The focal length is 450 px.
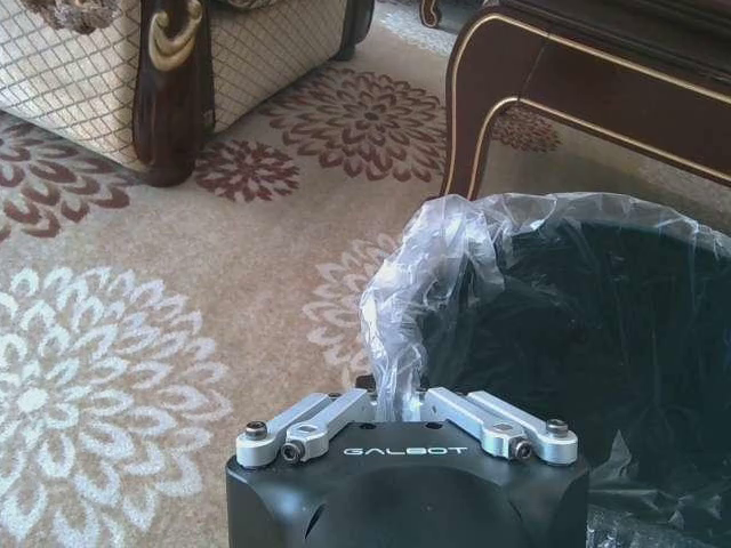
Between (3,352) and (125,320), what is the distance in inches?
5.57

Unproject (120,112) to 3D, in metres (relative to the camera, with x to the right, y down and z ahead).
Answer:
(-0.379, -0.258, 0.687)

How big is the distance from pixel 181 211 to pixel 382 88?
78.3 cm

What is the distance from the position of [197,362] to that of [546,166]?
40.48 inches

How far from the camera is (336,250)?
2.709ft

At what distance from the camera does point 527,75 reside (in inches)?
25.57

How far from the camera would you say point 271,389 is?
613 millimetres

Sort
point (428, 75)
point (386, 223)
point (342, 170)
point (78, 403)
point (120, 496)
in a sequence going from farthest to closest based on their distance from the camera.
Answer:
point (428, 75), point (342, 170), point (386, 223), point (78, 403), point (120, 496)

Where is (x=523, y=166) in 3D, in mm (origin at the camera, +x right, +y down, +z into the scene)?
(415, -302, 1189)

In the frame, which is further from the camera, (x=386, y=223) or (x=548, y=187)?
(x=548, y=187)

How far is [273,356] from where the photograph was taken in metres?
0.649

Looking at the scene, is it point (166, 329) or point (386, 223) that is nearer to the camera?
point (166, 329)

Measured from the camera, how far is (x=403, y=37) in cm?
166.2

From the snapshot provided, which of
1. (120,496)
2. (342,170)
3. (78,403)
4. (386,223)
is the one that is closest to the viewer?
(120,496)

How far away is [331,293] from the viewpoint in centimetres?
75.3

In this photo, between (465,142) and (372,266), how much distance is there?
0.872 feet

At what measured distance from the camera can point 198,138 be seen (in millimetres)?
833

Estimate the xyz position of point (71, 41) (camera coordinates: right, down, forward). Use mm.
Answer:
(-432, -349, 653)

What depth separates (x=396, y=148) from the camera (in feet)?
3.655

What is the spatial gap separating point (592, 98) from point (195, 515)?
74.1cm

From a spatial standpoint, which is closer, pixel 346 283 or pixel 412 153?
pixel 346 283

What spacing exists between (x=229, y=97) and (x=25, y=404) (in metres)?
0.643

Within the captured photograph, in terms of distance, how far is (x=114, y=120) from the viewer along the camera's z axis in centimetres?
69.3
